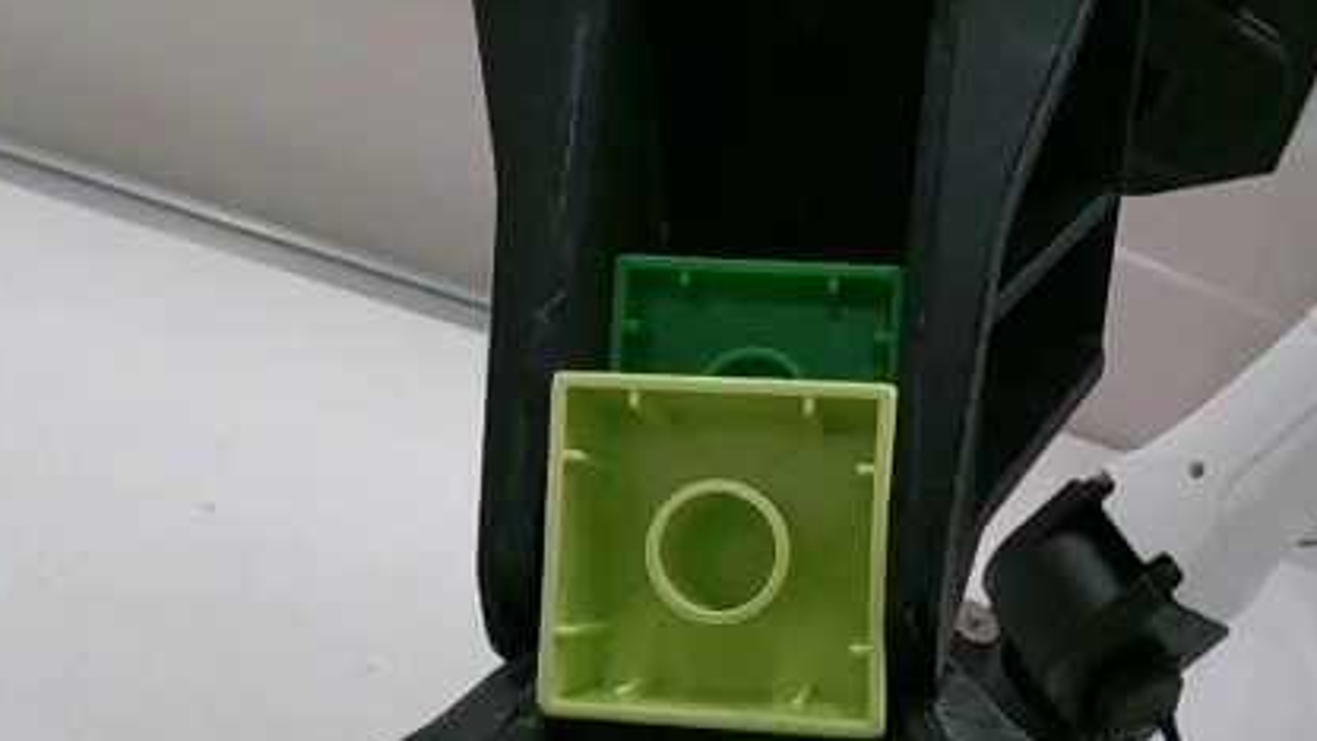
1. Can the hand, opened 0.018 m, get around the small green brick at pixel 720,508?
no
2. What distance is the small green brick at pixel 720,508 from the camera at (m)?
It's roughly 0.115 m from the lens.
